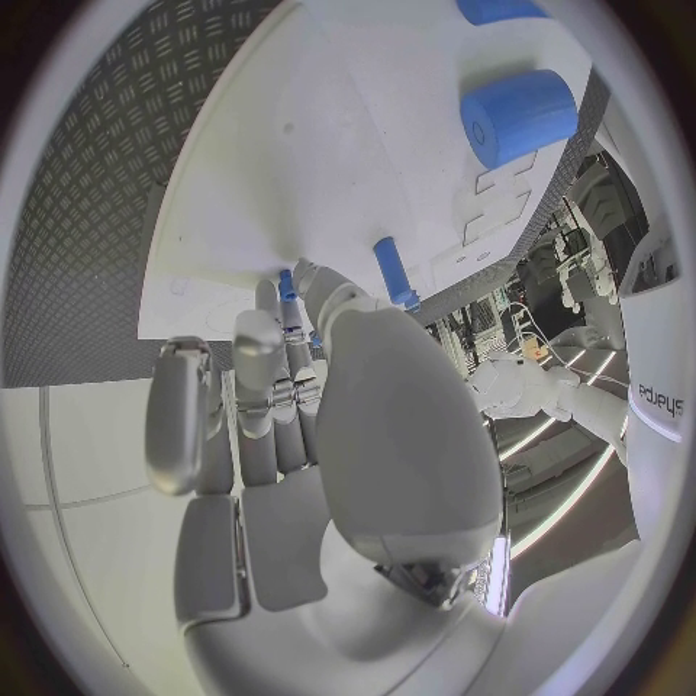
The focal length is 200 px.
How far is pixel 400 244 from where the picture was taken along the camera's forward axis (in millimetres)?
164

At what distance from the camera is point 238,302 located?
6.27 inches

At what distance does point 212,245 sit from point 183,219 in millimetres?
24

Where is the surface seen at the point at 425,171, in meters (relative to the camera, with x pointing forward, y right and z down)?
(0.096, 0.052, -0.088)

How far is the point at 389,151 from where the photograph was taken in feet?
0.27

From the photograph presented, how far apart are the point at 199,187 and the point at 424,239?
0.18 meters

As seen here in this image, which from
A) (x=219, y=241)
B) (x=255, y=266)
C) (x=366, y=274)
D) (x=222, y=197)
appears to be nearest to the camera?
(x=222, y=197)

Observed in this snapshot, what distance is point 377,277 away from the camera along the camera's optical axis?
207mm

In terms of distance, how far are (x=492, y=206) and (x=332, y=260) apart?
140mm

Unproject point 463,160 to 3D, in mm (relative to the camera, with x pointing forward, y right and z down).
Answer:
(89, 79, -97)

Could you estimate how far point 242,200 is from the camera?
8.2 centimetres

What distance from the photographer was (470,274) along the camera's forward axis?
12.07 inches

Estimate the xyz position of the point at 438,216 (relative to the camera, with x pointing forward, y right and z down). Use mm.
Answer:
(139, 82, -88)

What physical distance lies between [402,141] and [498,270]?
1.446 ft

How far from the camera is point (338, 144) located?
7.3 centimetres

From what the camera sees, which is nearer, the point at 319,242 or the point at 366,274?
the point at 319,242

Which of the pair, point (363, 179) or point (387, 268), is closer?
point (363, 179)

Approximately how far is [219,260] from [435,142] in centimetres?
14.3

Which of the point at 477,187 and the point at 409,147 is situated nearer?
the point at 409,147

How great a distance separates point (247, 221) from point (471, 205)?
161mm

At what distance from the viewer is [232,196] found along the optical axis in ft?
0.25

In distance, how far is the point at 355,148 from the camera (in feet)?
0.25

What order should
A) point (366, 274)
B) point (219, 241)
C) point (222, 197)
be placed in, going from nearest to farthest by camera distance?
point (222, 197)
point (219, 241)
point (366, 274)
